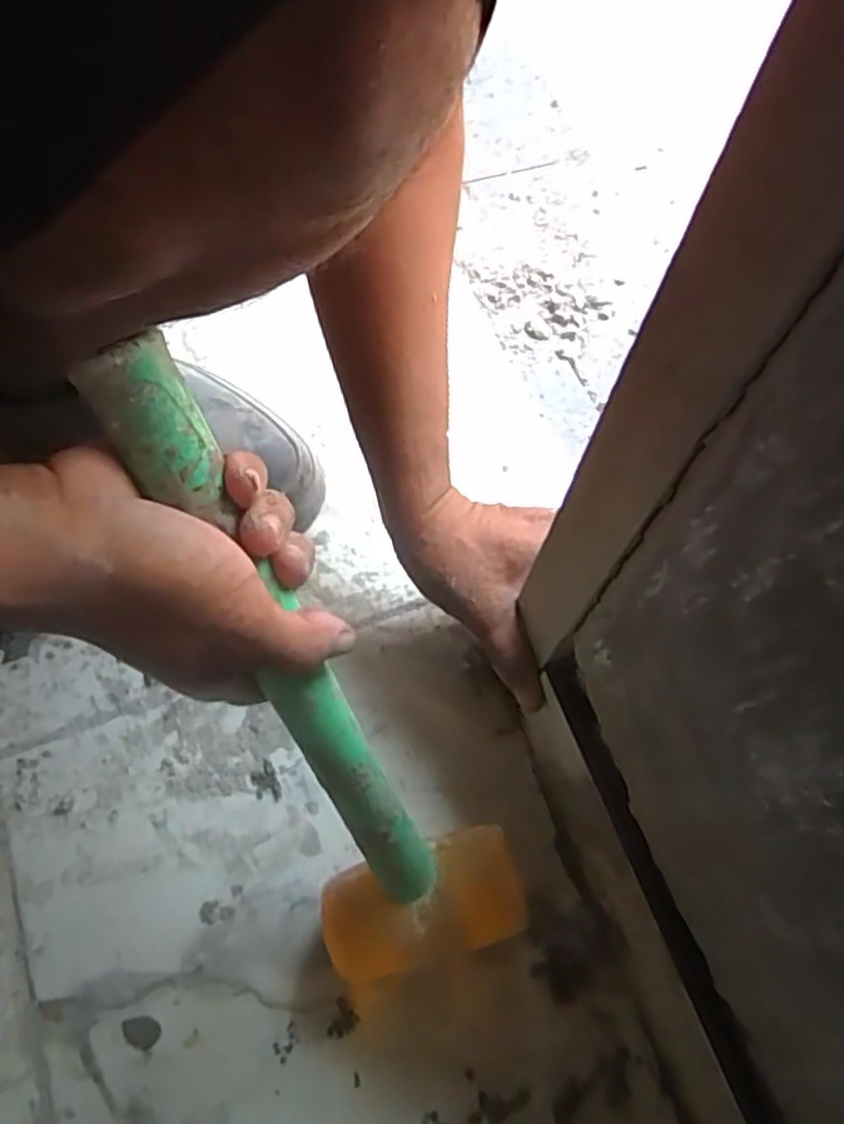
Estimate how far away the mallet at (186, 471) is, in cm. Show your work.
Endpoints: (152, 330), (437, 961)
Physical size ≈ 27.7 cm
Size in the image = √((437 − 152)² + (961 − 330)²) = 692 px
Focal length ≈ 770 px
Distance from the camera = focal length × physical size ÷ size in the image = 770 × 27.7 ÷ 692 = 30.8 cm
